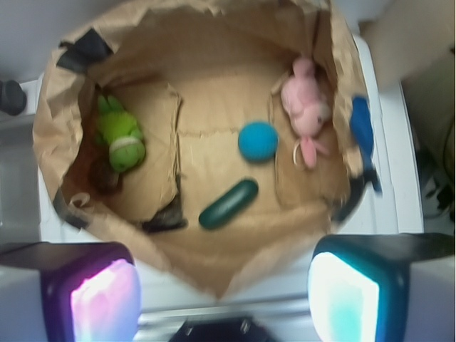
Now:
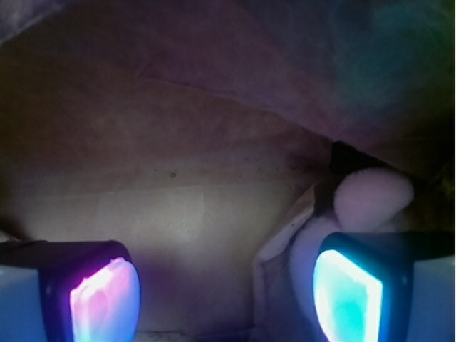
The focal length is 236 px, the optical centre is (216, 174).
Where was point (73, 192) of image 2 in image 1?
[196, 79]
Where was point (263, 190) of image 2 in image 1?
[272, 78]
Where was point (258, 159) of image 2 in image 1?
[270, 66]
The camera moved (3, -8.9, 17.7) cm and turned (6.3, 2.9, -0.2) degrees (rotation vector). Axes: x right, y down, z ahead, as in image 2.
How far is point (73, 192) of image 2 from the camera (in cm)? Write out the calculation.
Same point in image 1: (196, 79)
Lens distortion: too large to triangulate
Depth by eye ≈ 10.6 cm
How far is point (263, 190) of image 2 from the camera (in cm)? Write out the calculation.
Same point in image 1: (272, 78)
Lens distortion: small
Without the rotation = (272, 78) rotated by (-6.3, -2.9, 0.2) degrees = (258, 108)
Disparity in y = 108 - 190 = -82 px
Pixels from centre = 108 - 174 = -66 px
Depth = (focal length * move down - pixels from centre * move ahead) / disparity = (236 * (-8.9) - (-66) * 17.7) / (-82) = (-2100.4 - (-1168.2)) / (-82) = -932.2 / (-82) = 11.4 cm
